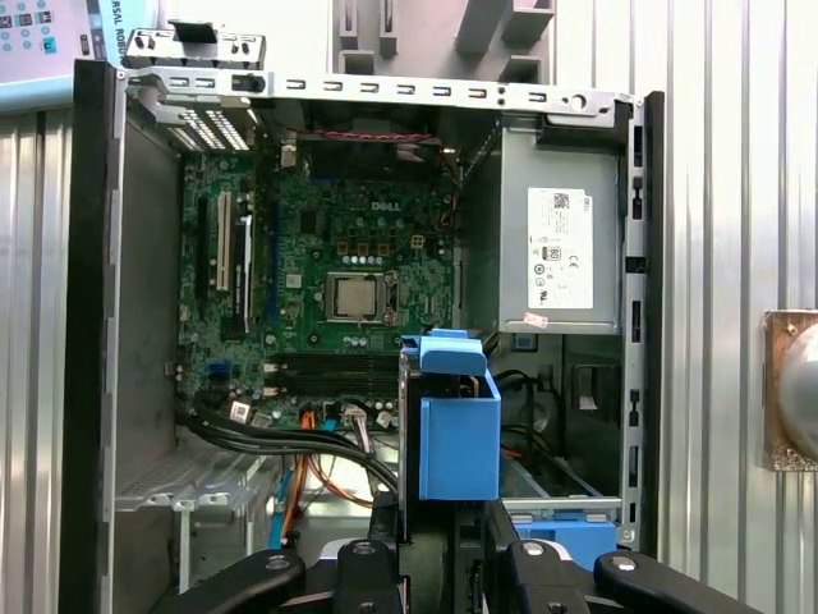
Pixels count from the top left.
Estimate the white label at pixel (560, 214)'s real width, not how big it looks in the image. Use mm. 42 millimeters
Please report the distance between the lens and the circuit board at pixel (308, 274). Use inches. 17.9 inches
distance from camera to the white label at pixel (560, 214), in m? 0.327 meters
